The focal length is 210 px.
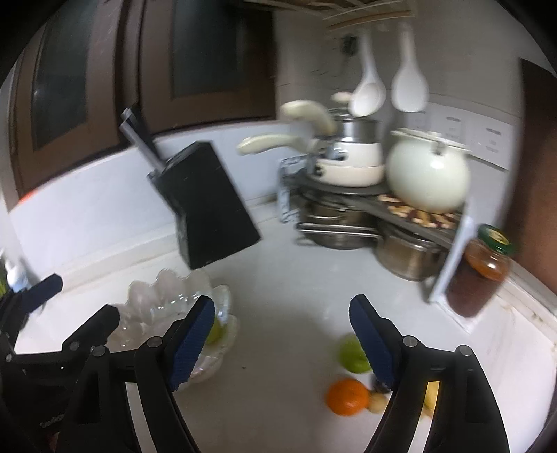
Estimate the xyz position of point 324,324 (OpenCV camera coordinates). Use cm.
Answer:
(6.2, 12.2, 28.8)

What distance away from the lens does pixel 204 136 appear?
1.295 feet

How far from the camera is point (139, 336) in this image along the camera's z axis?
0.777 feet

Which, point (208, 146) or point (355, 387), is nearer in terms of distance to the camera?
point (355, 387)

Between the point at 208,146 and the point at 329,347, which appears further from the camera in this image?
the point at 208,146

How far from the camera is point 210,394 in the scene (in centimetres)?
19.6

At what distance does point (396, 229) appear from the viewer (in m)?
0.324

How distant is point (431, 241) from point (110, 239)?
0.627m

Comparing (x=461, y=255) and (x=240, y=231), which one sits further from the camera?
(x=240, y=231)

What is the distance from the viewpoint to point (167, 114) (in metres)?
0.374

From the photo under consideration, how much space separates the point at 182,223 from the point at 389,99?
526mm

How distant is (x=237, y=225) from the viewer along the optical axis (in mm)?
416

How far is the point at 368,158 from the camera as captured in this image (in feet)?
1.167

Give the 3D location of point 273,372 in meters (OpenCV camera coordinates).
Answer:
(-0.011, 0.163, 0.227)

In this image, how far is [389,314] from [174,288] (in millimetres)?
334

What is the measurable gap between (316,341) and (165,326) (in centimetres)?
22.3

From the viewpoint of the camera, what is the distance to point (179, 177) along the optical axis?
30.3 centimetres

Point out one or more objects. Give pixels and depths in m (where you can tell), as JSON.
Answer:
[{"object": "jar", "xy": [484, 268]}, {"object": "bowl", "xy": [167, 293], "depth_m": 0.293}]
